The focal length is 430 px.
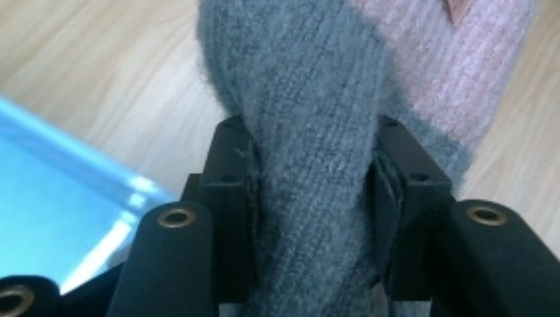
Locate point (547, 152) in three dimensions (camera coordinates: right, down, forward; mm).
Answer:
(159, -4, 257)

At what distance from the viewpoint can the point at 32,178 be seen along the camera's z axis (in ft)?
0.829

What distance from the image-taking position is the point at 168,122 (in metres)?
0.267

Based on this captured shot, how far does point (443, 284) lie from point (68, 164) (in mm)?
209

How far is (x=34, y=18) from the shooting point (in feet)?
0.976

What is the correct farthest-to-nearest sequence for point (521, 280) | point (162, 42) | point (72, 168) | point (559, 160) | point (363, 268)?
point (162, 42), point (559, 160), point (72, 168), point (363, 268), point (521, 280)

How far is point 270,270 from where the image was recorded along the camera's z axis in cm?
8.9

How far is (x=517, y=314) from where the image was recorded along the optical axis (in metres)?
0.053

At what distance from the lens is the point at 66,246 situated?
0.785 feet

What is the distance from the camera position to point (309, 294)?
0.087m

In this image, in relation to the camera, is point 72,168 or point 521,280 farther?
point 72,168

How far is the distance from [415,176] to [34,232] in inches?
9.19

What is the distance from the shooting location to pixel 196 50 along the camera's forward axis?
28.5 centimetres

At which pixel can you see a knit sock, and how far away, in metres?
(325, 218), 0.088 metres

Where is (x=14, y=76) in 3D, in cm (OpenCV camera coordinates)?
(-17.4, -5.4, 28.1)

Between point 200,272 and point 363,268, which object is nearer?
point 200,272

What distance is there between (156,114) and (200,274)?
0.728 ft

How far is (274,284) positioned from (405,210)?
1.21 inches
